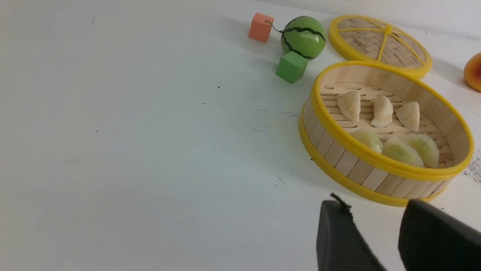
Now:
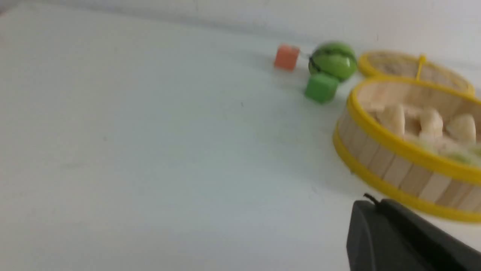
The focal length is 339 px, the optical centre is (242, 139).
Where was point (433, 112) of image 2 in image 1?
[386, 100]
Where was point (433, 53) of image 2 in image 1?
[401, 17]
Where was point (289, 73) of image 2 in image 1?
[263, 44]
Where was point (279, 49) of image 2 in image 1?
[253, 20]
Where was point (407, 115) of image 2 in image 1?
[364, 100]
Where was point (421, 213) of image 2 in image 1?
[364, 199]
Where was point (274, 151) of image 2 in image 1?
[245, 139]
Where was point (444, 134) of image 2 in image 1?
[393, 120]
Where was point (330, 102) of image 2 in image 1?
[299, 79]
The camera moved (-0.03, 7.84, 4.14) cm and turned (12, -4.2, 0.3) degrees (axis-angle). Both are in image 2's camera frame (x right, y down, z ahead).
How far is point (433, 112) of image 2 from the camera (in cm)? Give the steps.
In image 1: (386, 100)
Lens distortion: small
Corrected for the turn = (386, 100) rotated by (-12, 4.2, -0.3) degrees = (416, 170)
Disparity in y = 170 − 112 = 58 px
Pixels from centre = 170 − 139 = 31 px
Depth = (focal length × move down − pixels from centre × move ahead) / disparity = (339 × 7.84 − 31 × 4.14) / 58 = (2657.76 − 128.34) / 58 = 2529.42 / 58 = 43.6 cm
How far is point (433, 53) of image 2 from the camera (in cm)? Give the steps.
In image 1: (401, 17)
Lens distortion: small
Corrected for the turn = (401, 17) rotated by (-12, 4.2, -0.3) degrees = (423, 89)
Disparity in y = 89 − 53 = 36 px
Pixels from centre = 89 − 139 = -50 px
Depth = (focal length × move down − pixels from centre × move ahead) / disparity = (339 × 7.84 − (-50) × 4.14) / 36 = (2657.76 − (-207)) / 36 = 2864.76 / 36 = 79.6 cm
